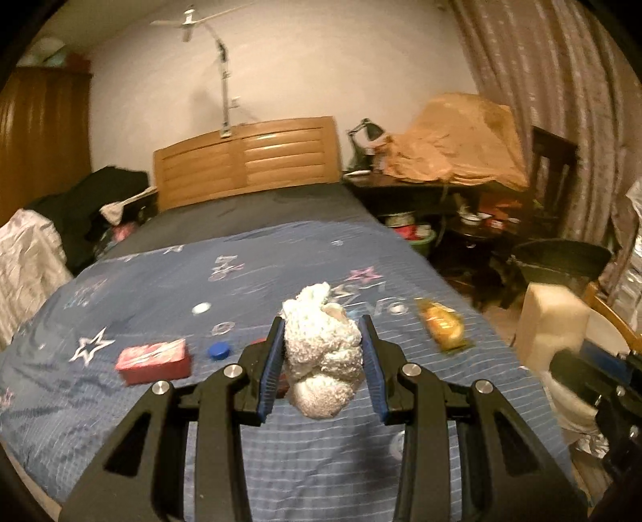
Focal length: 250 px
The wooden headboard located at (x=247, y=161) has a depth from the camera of one thousand six hundred seventy-two millimetres.
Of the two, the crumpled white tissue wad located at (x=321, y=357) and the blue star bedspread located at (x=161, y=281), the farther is the blue star bedspread.
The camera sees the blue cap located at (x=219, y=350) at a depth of three hundred fifty-three millimetres.
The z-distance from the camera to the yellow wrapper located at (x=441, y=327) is three hundred twenty-one millimetres.
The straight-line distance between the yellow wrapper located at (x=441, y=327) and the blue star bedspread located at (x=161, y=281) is seven hundred twenty-nine millimetres.
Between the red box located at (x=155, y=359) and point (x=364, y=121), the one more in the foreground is the red box located at (x=155, y=359).
